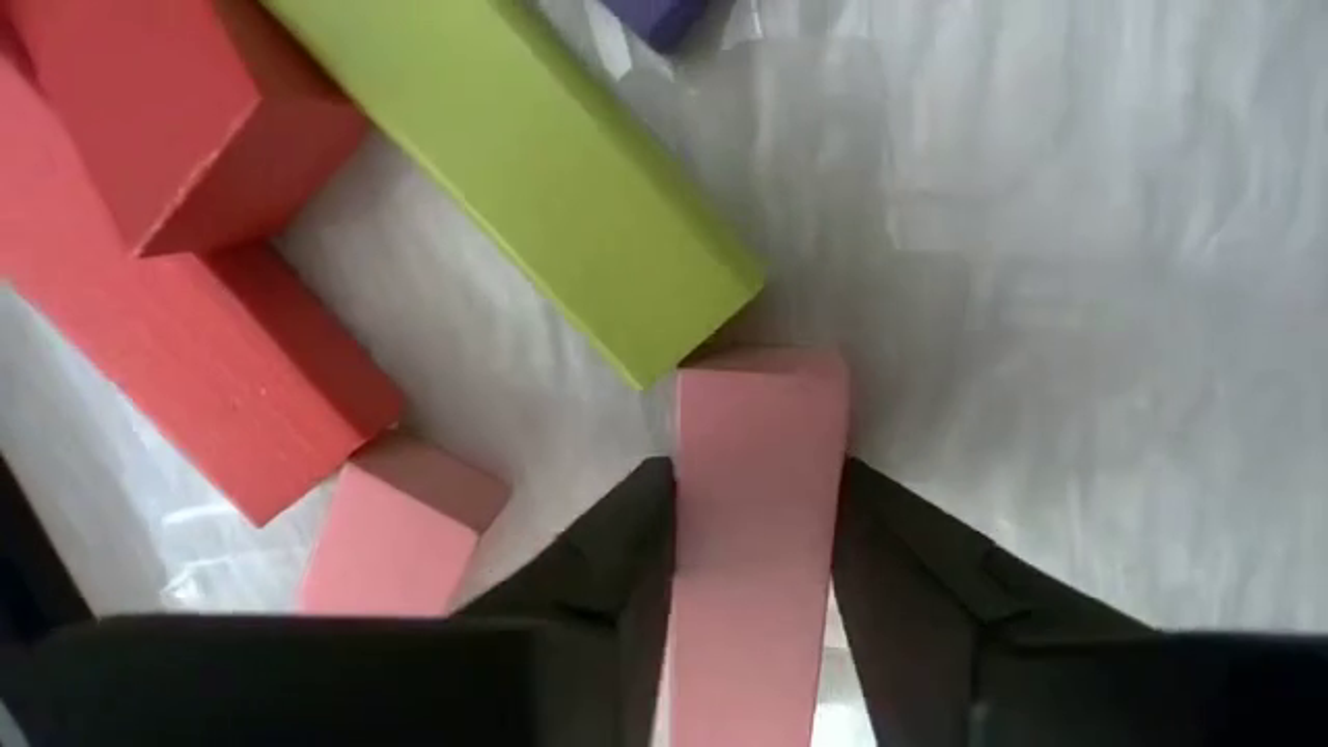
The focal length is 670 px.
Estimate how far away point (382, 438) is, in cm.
11.1
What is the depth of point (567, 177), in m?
0.085
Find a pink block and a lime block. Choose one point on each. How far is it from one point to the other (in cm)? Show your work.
Pink block: pixel (752, 517), depth ≈ 9.8 cm
Lime block: pixel (519, 169), depth ≈ 8.5 cm
Gap in the image plane ≈ 5.6 cm
Depth gap = 9.8 - 8.5 = 1.3 cm
Distance = sqrt(gap in the image plane^2 + depth gap^2) = sqrt(5.6^2 + 1.3^2) = 5.7 cm
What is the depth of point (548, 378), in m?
0.111
